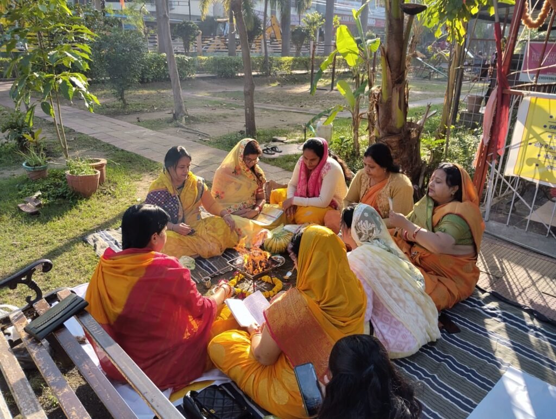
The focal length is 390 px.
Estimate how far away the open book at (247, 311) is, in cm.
290.8
